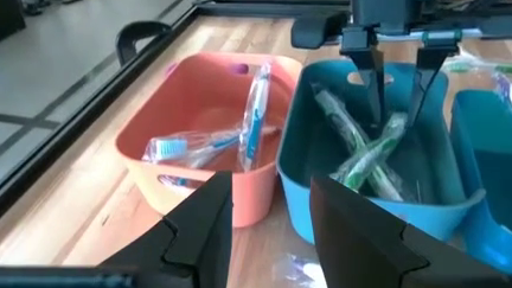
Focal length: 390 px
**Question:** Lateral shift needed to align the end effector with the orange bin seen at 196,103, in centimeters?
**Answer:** 6.2 cm left, roughly.

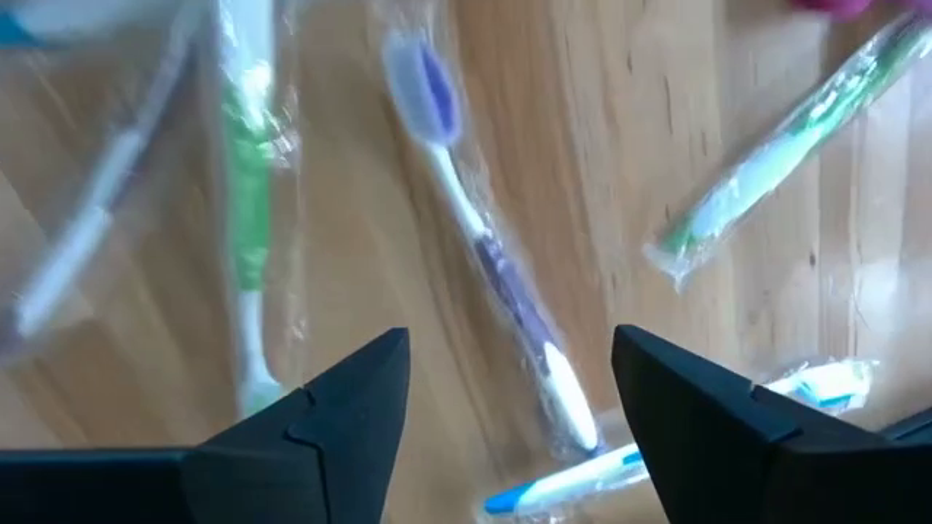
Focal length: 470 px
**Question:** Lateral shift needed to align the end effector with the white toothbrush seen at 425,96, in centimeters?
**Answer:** 2.5 cm left, roughly.

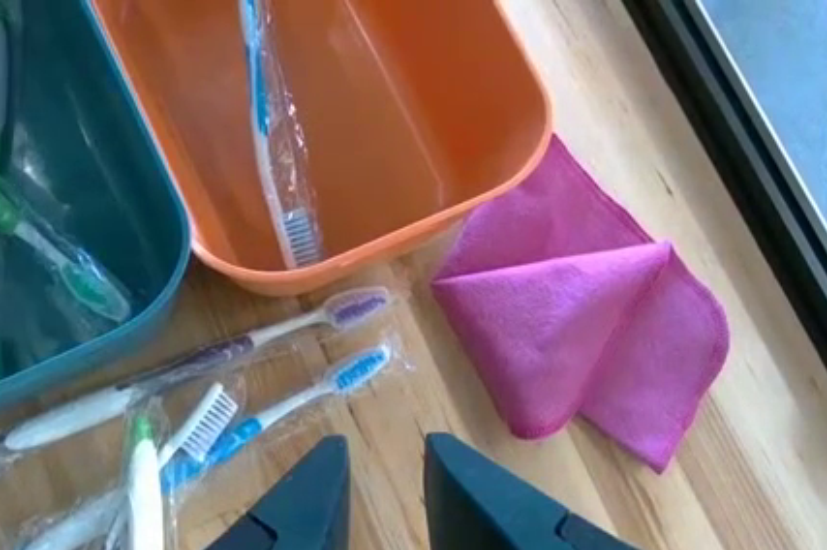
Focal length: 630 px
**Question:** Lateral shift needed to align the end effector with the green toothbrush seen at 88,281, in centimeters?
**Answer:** 10.5 cm left, roughly.

